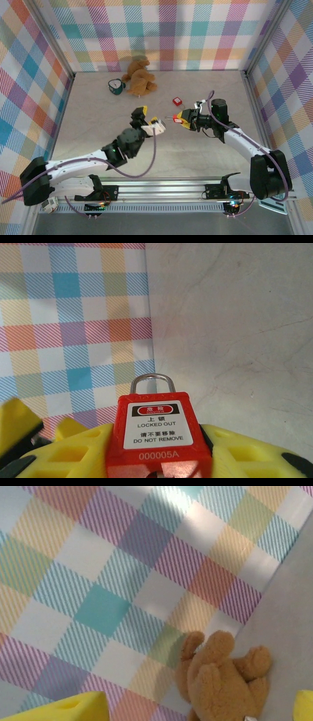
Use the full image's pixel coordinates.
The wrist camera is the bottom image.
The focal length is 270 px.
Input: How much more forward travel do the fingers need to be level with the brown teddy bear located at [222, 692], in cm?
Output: 25.6 centimeters
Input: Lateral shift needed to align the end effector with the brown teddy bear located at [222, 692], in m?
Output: 0.039 meters right
